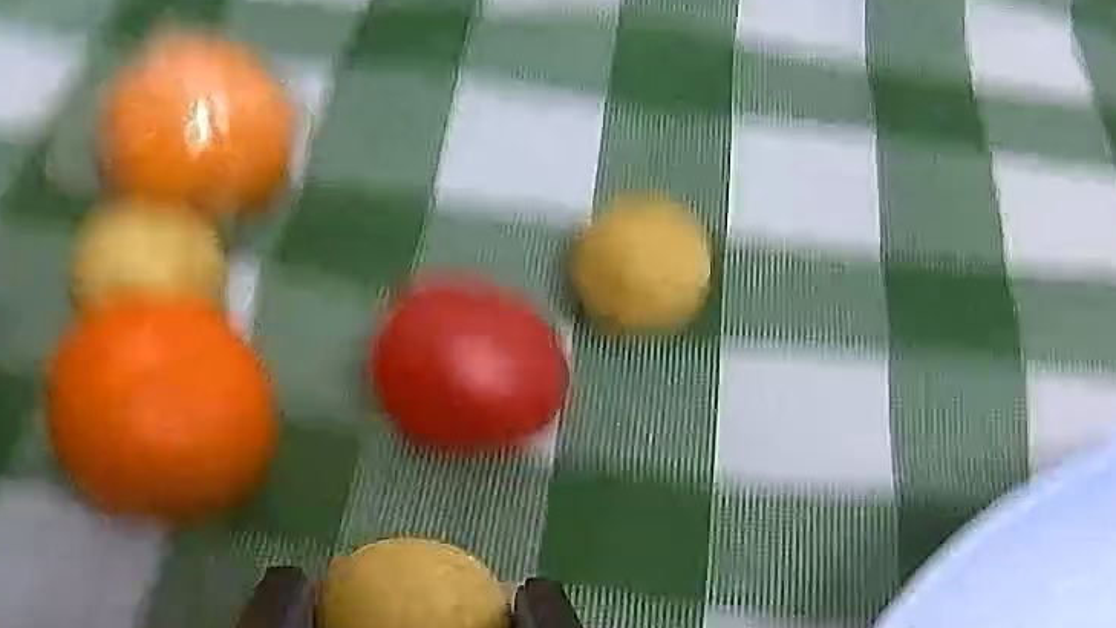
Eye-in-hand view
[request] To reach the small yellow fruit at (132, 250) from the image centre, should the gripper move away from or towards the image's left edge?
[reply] towards
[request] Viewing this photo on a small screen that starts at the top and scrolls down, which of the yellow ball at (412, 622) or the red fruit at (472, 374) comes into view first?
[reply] the red fruit
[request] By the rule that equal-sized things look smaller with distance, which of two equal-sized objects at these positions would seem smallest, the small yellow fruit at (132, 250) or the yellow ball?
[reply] the small yellow fruit
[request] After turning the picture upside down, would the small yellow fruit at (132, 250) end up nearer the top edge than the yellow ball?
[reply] no
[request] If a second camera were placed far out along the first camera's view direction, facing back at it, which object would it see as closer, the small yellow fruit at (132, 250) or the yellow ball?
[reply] the small yellow fruit
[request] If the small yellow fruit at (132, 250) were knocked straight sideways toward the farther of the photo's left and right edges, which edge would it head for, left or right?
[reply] right
